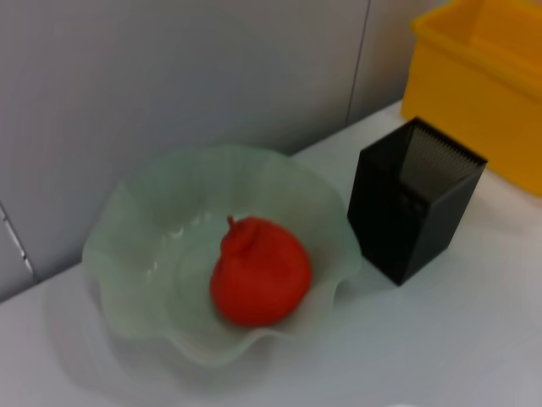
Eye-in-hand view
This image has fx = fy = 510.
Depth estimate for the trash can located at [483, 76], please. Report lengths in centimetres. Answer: roughly 49.5 cm
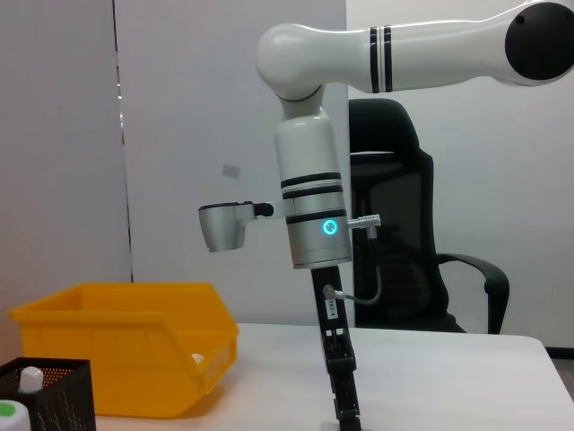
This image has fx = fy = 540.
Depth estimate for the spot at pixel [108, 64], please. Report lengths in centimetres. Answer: roughly 93.1 cm
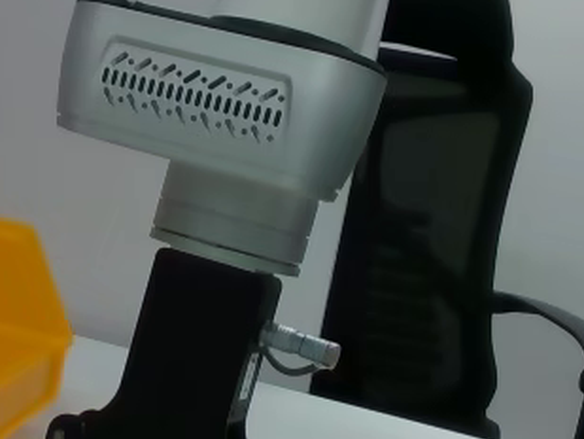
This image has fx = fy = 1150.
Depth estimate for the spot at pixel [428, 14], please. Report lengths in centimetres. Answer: roughly 193.5 cm
